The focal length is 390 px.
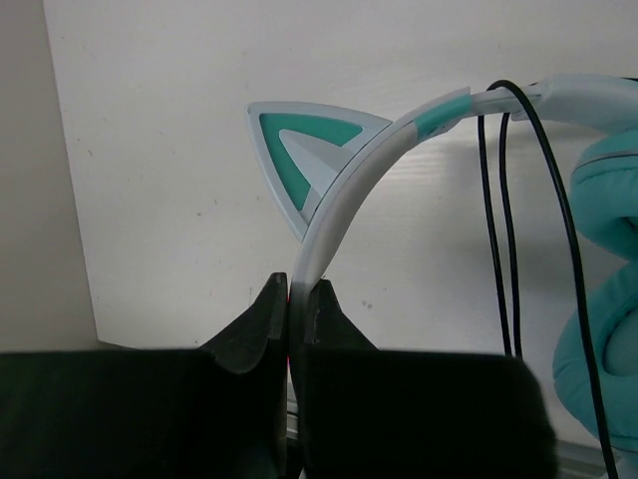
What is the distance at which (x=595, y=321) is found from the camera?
162 mm

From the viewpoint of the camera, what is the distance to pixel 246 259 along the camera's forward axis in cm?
36.7

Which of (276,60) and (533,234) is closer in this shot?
(533,234)

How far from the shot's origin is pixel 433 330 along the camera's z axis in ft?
0.954

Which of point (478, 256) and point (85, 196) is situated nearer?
point (478, 256)

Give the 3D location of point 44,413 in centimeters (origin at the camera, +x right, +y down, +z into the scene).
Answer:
(-2.2, 1.4, 3.1)

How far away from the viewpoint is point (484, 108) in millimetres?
131

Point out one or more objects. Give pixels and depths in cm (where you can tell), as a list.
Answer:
- pale headband (334, 215): 12.3 cm
- thin black cable (507, 220)
- teal ear cup (610, 200): 14.2 cm
- cat ear (300, 151): 13.4 cm

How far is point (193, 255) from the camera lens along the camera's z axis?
0.400 metres

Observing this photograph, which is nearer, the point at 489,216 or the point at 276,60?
the point at 489,216

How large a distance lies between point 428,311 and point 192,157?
0.260 metres

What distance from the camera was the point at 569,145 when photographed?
0.759 ft

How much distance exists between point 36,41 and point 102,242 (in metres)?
0.244

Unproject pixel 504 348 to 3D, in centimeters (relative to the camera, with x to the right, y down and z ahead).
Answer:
(12.7, 7.2, 26.5)

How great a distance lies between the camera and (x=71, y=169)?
0.481m

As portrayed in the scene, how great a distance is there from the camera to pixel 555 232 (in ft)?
0.795

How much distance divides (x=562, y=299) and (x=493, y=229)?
0.061m

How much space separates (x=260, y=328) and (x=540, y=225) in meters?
0.218
